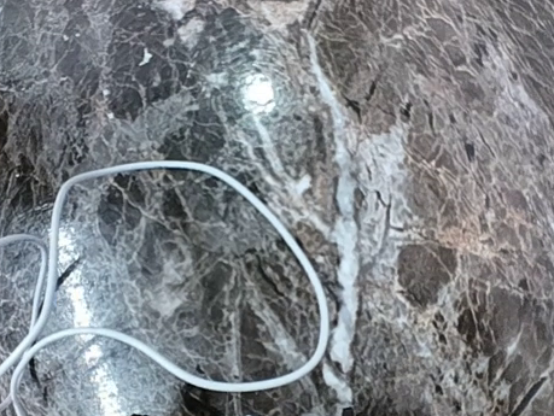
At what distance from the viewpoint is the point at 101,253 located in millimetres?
109

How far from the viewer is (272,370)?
10.0cm

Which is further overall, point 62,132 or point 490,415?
point 62,132

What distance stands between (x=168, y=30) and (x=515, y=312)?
0.131 m

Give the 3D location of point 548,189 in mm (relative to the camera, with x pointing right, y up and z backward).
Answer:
(78, 6, -102)

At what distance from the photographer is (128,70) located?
118 millimetres

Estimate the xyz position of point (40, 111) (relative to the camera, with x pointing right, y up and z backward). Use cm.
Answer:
(-7.8, 3.3, -11.9)

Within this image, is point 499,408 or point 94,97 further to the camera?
point 94,97

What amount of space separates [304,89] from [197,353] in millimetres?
77

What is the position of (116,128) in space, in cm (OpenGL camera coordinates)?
(-4.7, 2.4, -11.5)

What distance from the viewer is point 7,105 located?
12.1cm

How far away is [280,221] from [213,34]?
2.40 inches

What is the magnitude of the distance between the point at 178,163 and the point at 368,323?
6.6 cm

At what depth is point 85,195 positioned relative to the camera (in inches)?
4.43

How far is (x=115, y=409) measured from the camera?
10.2 centimetres

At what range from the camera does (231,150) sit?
4.37 inches

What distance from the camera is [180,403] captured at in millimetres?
101

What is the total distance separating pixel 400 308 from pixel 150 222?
0.070 metres

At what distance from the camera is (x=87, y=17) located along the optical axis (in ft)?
0.407

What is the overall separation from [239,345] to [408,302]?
1.76 inches
